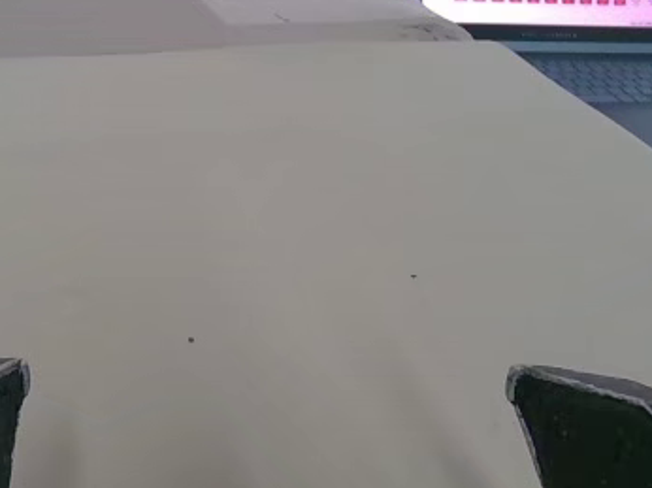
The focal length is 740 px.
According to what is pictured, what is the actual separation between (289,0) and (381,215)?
16.8cm

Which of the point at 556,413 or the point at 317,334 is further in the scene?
the point at 317,334

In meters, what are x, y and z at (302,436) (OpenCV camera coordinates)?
(-0.005, 0.037, 0.139)

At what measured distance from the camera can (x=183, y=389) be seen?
0.141 m

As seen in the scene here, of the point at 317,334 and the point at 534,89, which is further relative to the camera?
the point at 534,89

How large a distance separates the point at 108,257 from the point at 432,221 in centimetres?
9.1

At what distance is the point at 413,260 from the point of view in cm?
19.4

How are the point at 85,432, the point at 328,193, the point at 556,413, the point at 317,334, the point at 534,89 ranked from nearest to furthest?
1. the point at 556,413
2. the point at 85,432
3. the point at 317,334
4. the point at 328,193
5. the point at 534,89

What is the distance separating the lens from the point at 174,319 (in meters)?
0.156

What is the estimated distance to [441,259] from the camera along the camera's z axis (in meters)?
0.198

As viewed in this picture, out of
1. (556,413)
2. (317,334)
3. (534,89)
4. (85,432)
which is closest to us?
(556,413)

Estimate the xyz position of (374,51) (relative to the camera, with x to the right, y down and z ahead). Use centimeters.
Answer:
(1.8, -7.7, 31.2)

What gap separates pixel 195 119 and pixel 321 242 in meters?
0.067

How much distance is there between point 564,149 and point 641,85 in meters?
0.583

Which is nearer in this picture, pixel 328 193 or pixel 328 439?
pixel 328 439

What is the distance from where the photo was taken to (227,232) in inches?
7.34

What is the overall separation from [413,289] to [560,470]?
0.091 meters

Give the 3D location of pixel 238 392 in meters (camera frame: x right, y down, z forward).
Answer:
(-0.017, 0.030, 0.144)

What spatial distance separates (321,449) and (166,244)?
6.7 centimetres

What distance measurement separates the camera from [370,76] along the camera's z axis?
0.291 metres

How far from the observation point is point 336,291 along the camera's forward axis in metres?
0.177

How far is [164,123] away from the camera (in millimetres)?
224

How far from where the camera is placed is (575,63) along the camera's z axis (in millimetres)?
811
